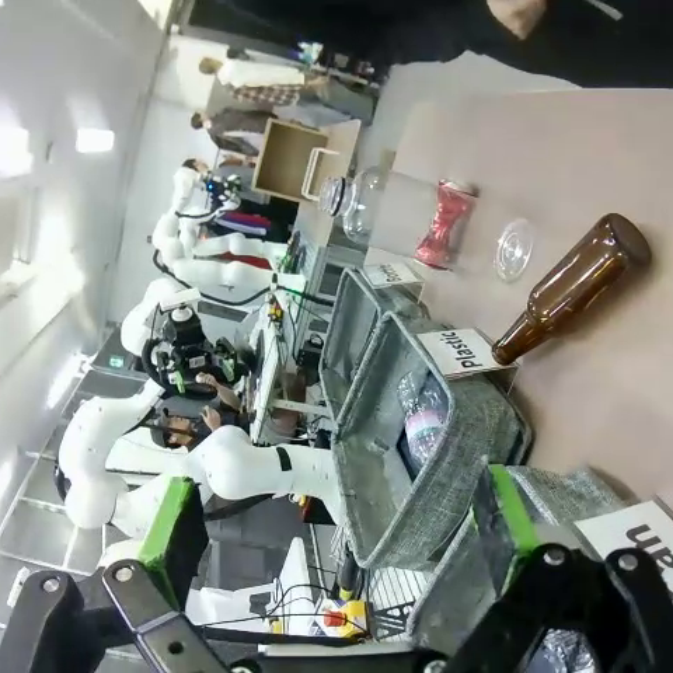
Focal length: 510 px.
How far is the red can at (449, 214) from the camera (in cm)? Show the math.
True size ≈ 11.9 cm
Edge pixels: (431, 267), (459, 186)
Size in the image = sqrt((459 - 431)^2 + (267 - 186)^2) = 86 px
Distance from the camera = focal length * true size / size in the image = 510 * 11.9 / 86 = 70.6 cm
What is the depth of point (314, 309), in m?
2.476
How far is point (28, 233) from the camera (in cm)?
311.2
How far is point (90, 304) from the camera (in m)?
4.802
